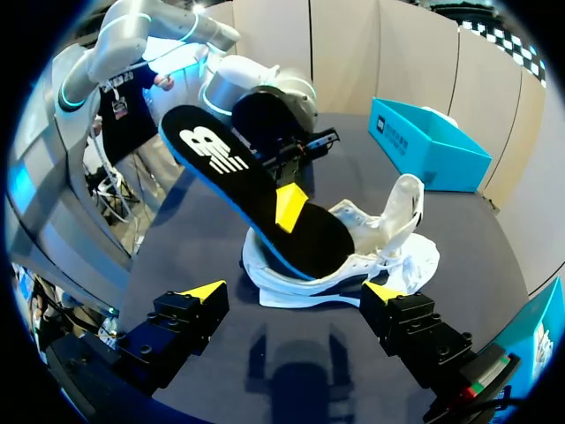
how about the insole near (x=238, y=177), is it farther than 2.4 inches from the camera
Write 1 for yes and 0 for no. 1
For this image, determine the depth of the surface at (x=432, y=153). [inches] 12.3 inches
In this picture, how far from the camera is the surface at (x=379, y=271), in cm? 19.5 centimeters
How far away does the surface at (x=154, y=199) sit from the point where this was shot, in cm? 99.0 centimeters
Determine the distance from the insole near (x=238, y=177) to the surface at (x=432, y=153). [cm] 40.5 centimeters
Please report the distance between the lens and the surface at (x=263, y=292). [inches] 9.5 inches
